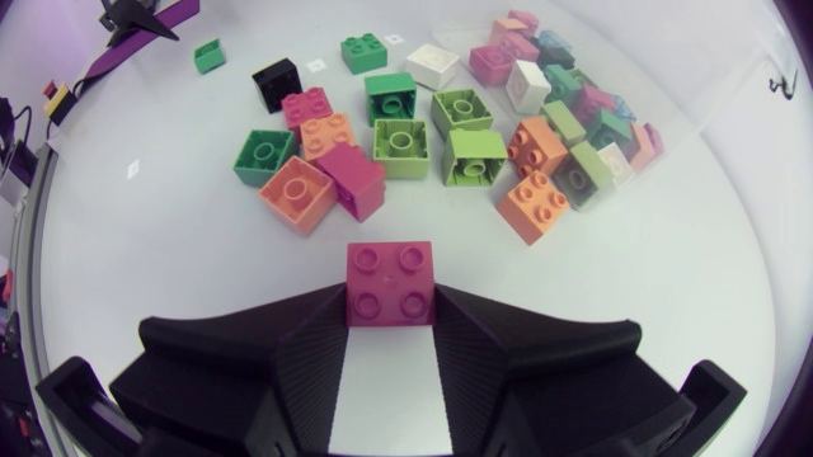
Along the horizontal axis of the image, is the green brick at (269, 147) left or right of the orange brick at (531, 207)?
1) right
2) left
2) left
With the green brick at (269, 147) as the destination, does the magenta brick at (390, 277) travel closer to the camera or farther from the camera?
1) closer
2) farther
2) farther
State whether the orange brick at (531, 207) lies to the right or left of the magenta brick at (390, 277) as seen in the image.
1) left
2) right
2) right
